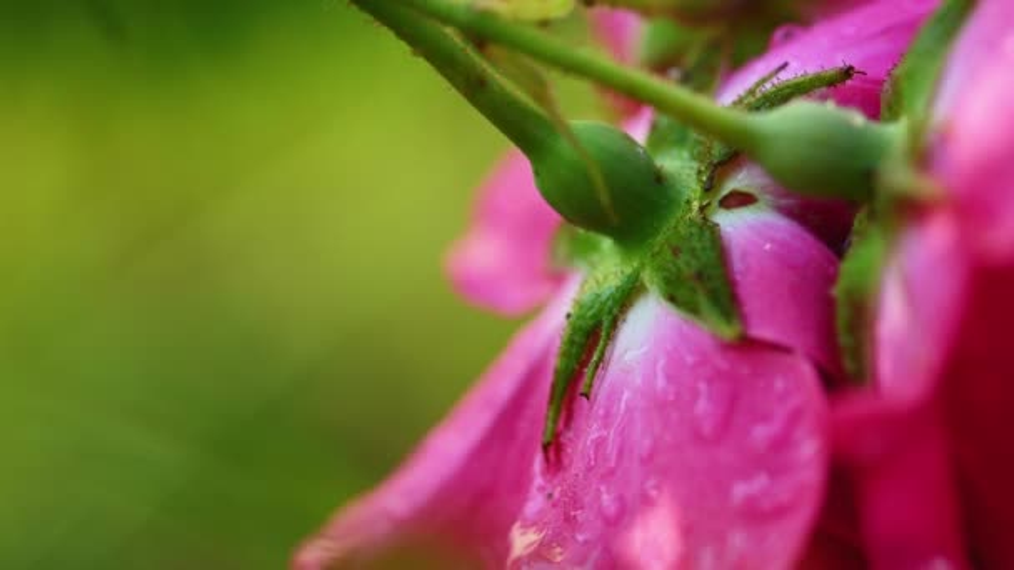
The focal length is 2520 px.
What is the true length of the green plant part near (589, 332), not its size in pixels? roughly 2.0 cm
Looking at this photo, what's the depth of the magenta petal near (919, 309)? roughly 19.6 cm
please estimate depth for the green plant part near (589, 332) roughly 25.7 cm
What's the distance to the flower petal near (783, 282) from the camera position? roughly 23.1 cm
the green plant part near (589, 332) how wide roughly 0.5 cm
